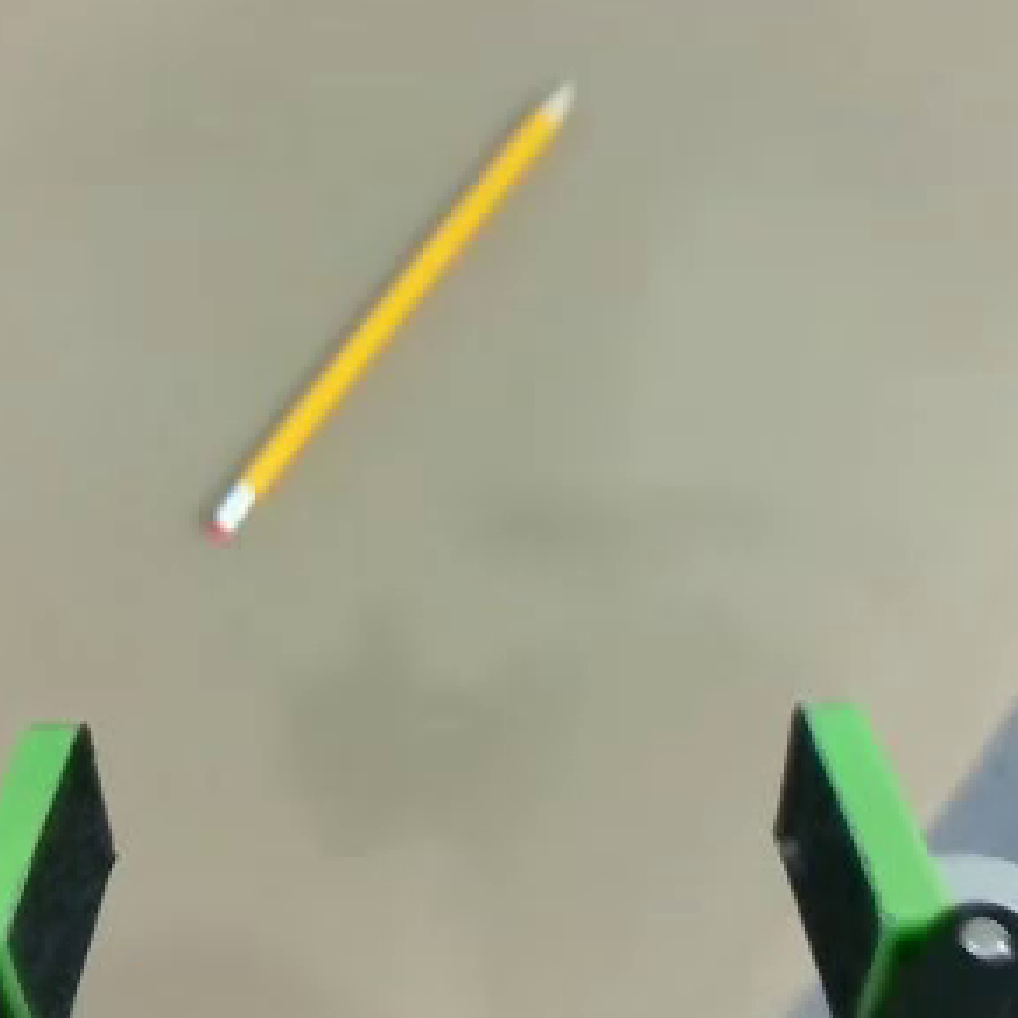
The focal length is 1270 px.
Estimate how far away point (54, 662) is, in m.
0.338
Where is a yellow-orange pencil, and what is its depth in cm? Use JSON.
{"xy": [543, 124], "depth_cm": 34.0}
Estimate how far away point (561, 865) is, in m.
0.377
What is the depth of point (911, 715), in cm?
39.5
